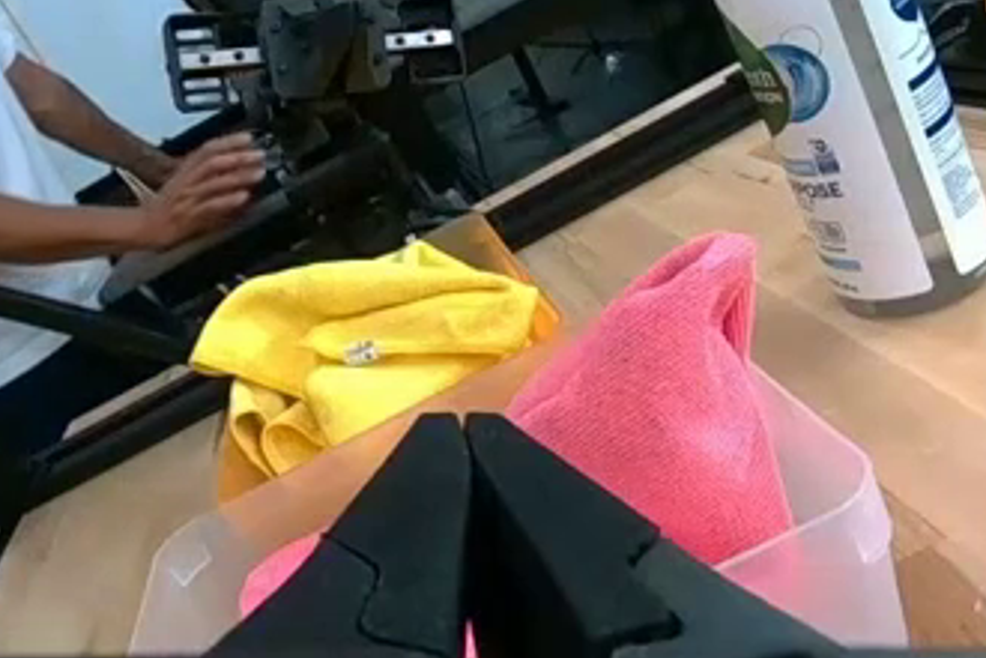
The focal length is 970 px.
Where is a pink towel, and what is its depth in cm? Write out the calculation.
Position in the image: (637, 405)
Edge pixels: (609, 306), (784, 495)
Size in pixels = √((784 − 609)² + (495 − 306)²) = 258 px
Actual size ≈ 8.1 cm
Depth = focal length × actual size / size in pixels = 970 × 8.1 / 258 = 30.5 cm
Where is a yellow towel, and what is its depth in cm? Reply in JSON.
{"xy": [345, 336], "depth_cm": 53.7}
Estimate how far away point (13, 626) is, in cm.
61.2
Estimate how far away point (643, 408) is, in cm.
31.1
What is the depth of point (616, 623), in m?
0.06
